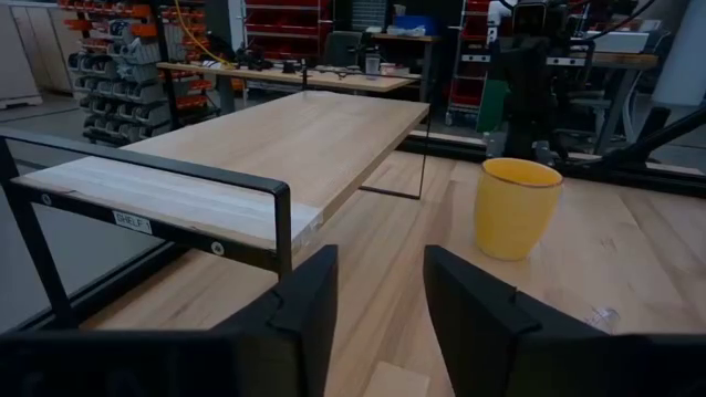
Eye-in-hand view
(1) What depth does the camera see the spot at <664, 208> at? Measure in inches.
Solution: ~22.8 inches.
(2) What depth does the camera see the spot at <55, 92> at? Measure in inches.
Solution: ~169.2 inches.
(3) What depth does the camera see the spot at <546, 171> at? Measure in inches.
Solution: ~16.4 inches.
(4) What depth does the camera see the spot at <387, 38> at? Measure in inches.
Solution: ~183.3 inches.
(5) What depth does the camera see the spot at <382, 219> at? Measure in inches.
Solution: ~20.4 inches.
